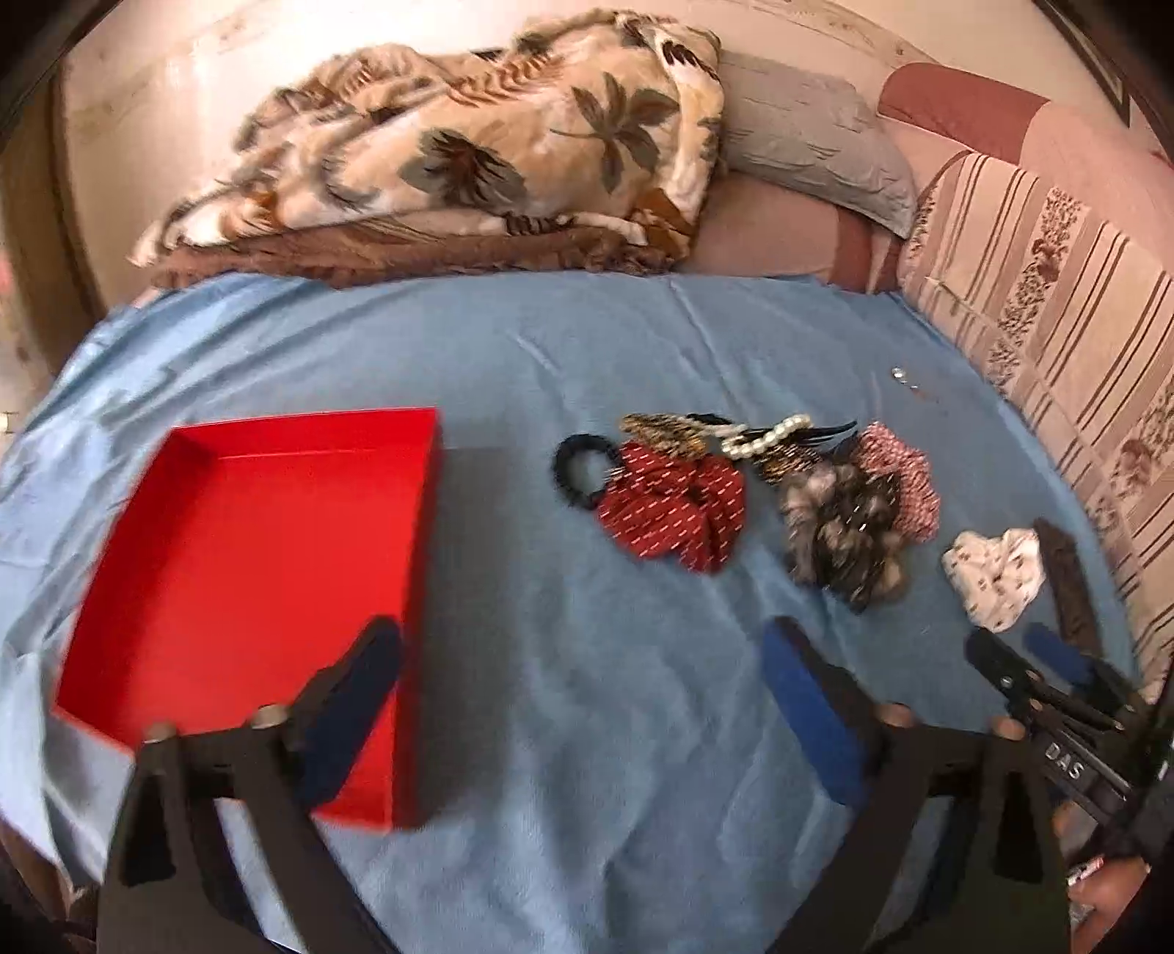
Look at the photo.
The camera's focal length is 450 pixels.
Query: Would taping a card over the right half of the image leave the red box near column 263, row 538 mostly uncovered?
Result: Yes.
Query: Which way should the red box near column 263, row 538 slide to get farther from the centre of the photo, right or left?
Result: Left.
